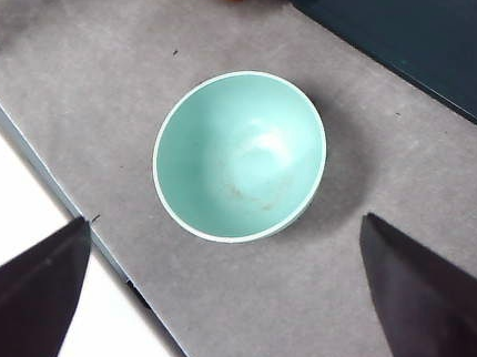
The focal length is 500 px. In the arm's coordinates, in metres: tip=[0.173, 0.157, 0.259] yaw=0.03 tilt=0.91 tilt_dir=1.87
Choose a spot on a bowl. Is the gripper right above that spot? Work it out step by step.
Bowl: at (239, 156)
Where the gripper would land: (342, 325)
Offset right in the image ≈ -0.064 m
Offset up in the image ≈ 0.120 m
Image right, in the arm's axes = (cos(yaw), sin(yaw)) = (cos(0.03), sin(0.03)) = (1.000, 0.030)
Image up, in the arm's axes = (-sin(yaw), cos(yaw)) = (-0.030, 1.000)
Move = offset right × image right + offset up × image up = -0.064 × (1.000, 0.030) + 0.120 × (-0.030, 1.000) = (-0.068, 0.118) m
Target = tip + move = (0.173, 0.157) + (-0.068, 0.118) = (0.105, 0.275) m
Length of the move = √((-0.068)² + 0.118²) = 0.136 m
Lined up (within 0.02 m)? 0.136 ≥ 0.02, so no
